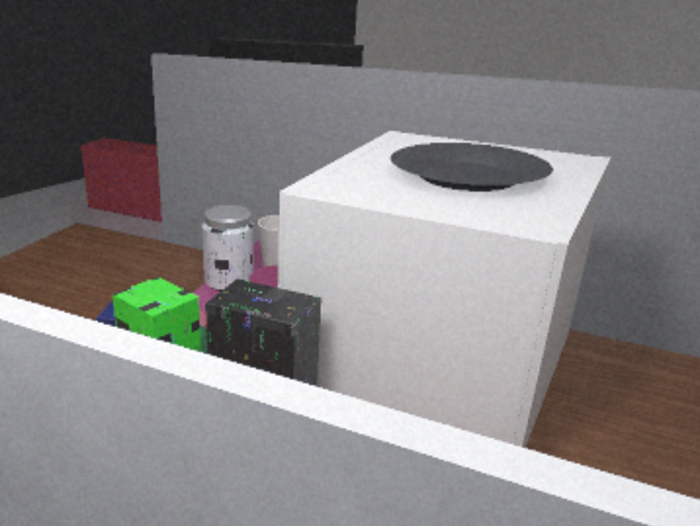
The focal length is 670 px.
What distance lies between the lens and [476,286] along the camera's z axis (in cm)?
64.9

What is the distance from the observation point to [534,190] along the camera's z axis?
743 mm

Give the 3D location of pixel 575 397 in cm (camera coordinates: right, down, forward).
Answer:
(26.4, 16.1, 84.1)

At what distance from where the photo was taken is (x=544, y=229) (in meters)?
0.637

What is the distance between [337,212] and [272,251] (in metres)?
0.379

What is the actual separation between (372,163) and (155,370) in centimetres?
57.3

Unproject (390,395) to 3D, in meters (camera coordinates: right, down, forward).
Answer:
(0.042, 0.143, 0.733)

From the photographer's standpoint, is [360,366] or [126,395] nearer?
[126,395]

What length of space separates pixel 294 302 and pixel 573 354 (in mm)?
441

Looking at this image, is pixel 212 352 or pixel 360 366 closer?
pixel 212 352

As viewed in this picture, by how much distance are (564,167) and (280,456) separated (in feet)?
2.138

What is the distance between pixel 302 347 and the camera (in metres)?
0.660

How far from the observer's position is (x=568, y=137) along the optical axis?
47.16 inches

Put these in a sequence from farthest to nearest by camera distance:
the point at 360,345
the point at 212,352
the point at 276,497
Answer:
the point at 360,345, the point at 212,352, the point at 276,497

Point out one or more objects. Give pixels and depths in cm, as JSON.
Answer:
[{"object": "plate", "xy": [472, 165], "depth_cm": 81.0}, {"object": "jar", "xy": [227, 245], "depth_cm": 99.2}]

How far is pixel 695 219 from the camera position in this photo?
1.178m

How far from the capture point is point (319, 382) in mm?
766

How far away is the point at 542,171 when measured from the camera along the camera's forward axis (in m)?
0.756
